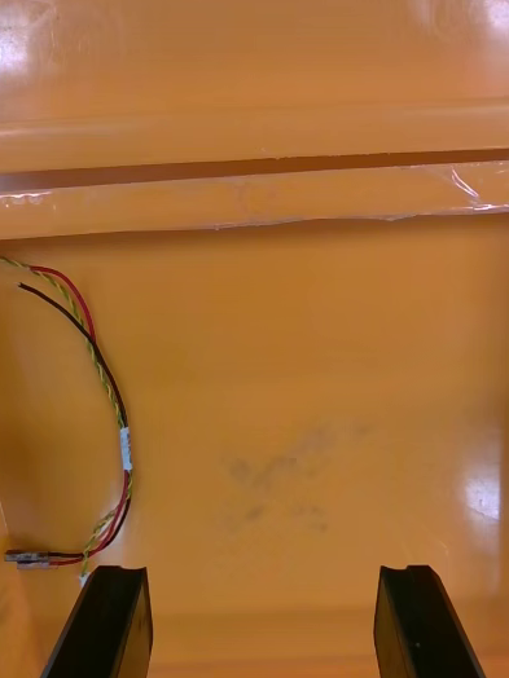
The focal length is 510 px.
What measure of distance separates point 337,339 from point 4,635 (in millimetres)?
243

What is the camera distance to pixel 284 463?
0.267 m

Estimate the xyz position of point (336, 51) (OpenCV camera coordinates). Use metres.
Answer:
(0.033, -0.118, 0.205)

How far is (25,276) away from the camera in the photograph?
238mm

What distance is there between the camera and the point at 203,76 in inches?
8.24

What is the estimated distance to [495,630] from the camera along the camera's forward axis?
303 mm

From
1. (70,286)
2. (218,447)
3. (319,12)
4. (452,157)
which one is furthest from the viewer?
(218,447)

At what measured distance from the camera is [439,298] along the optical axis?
0.238m

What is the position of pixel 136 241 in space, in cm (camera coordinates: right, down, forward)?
(-5.3, -4.4, 23.2)

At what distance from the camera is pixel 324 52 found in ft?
0.674

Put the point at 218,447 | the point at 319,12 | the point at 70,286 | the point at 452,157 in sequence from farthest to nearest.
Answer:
the point at 218,447 > the point at 70,286 > the point at 319,12 > the point at 452,157

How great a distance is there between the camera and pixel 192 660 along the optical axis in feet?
1.026

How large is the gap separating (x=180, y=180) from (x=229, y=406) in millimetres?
128

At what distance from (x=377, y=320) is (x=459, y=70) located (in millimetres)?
111

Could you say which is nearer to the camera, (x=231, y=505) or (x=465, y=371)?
(x=465, y=371)

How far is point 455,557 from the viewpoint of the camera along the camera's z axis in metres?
0.286

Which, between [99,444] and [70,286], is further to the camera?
[99,444]

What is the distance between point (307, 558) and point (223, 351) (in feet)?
0.431

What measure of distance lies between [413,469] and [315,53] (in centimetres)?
20.4

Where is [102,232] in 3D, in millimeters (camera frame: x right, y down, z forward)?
(-49, -35, 167)

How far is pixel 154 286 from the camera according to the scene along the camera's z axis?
0.783ft

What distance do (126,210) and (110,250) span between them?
0.240 feet
